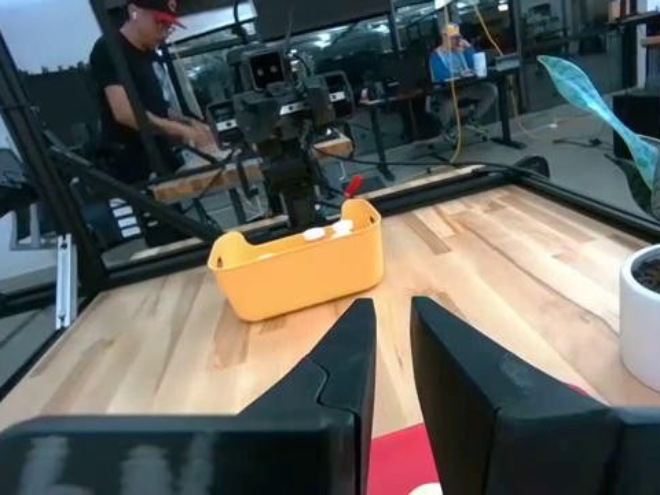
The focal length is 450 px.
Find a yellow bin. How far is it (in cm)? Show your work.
Position in the image: (282, 275)
Edges: (218, 283), (381, 239)
Span in the image = √((381 − 218)² + (283 − 239)²) = 169 px
Actual span ≈ 18.3 cm
Depth = focal length × actual span / span in the image = 450 × 18.3 / 169 = 48.7 cm
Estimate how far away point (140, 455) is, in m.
0.035
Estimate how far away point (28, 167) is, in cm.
65.3
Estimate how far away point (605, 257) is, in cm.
47.2
